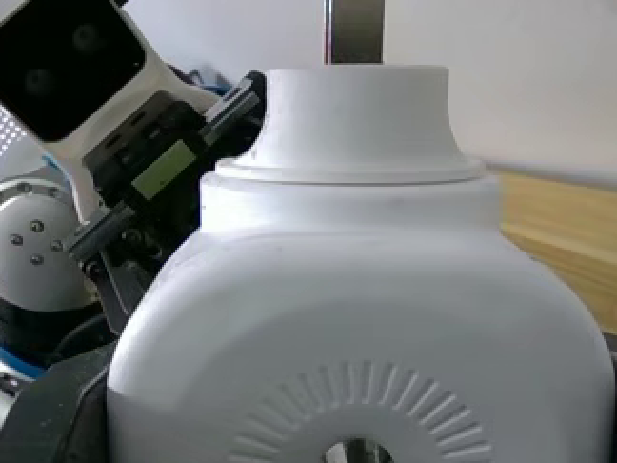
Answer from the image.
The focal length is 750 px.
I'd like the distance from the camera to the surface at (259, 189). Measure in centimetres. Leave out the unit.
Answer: 8.5
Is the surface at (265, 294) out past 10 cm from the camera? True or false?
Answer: false
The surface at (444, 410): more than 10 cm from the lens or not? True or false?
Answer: false
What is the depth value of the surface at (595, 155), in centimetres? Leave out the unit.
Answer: 53.1
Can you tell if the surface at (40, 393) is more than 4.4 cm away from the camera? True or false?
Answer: true
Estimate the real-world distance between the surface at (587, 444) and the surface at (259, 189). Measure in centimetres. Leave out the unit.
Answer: 4.6
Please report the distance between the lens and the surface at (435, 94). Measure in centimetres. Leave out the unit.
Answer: 8.7
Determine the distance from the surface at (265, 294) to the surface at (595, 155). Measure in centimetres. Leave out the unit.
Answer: 50.2
